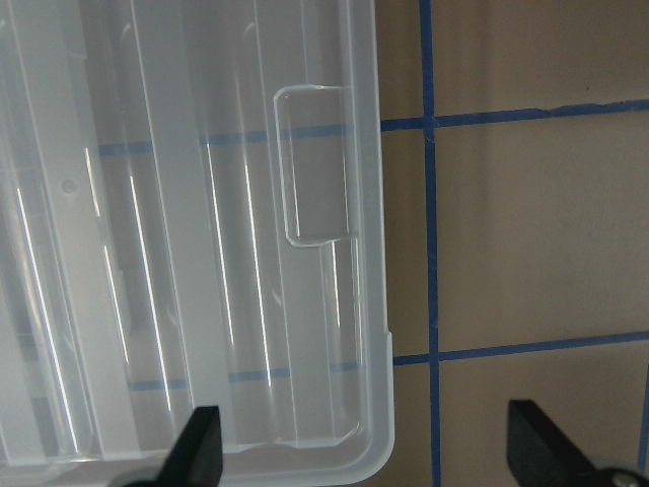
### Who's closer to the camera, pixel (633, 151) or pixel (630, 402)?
Pixel (633, 151)

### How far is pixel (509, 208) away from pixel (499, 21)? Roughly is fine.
Roughly 170 mm

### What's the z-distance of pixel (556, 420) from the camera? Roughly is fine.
Roughly 517 mm

